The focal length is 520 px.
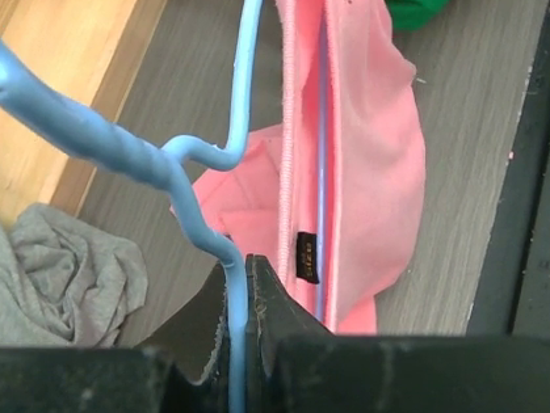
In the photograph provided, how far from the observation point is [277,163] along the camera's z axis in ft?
1.654

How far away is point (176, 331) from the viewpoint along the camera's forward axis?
0.291 feet

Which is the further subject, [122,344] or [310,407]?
[122,344]

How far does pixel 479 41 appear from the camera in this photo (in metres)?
0.520

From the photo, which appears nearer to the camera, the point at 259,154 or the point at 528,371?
the point at 528,371

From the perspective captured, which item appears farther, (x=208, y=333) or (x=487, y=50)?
(x=487, y=50)

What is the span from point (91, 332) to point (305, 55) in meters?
0.377

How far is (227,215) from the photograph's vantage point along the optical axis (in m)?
0.514

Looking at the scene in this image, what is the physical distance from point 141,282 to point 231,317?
0.440m

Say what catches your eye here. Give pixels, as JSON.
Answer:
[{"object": "hanger", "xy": [84, 130]}]

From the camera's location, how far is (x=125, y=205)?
0.551 metres

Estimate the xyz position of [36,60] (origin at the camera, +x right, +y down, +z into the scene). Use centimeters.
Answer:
(-30.4, -18.5, 63.8)

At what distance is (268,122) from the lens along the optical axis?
54.4cm

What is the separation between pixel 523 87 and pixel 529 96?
1.1cm

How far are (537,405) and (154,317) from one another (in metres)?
0.501

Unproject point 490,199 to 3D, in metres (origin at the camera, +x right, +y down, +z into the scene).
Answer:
(0.194, -0.006, 0.471)

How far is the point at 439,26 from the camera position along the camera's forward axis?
53.5cm

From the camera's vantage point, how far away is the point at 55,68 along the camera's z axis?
2.057 ft
